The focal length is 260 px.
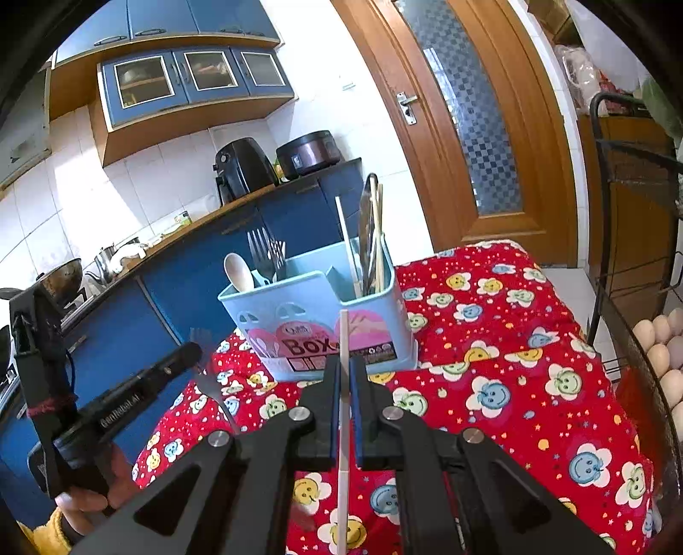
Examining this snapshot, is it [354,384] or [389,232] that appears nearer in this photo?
[354,384]

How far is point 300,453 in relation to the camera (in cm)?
6.6

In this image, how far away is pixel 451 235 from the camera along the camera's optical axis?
1.313 metres

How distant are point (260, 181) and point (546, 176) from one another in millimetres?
1336

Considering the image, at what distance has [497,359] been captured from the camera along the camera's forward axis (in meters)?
0.206

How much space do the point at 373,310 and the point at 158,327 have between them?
2.041ft

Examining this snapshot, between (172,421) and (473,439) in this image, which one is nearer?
(473,439)

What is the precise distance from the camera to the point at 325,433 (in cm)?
7.3

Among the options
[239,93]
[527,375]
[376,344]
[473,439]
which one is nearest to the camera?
[473,439]

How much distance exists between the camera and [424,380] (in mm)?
226

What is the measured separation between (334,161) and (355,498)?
134.4 centimetres

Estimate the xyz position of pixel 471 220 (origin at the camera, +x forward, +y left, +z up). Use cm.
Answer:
(121.4, -67.5, 39.6)

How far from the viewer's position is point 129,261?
48.2cm

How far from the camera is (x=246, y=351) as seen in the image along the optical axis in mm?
425

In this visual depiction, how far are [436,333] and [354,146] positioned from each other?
133.5 centimetres

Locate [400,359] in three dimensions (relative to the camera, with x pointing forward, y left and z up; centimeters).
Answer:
(25.8, -5.9, -6.4)

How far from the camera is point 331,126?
1281mm
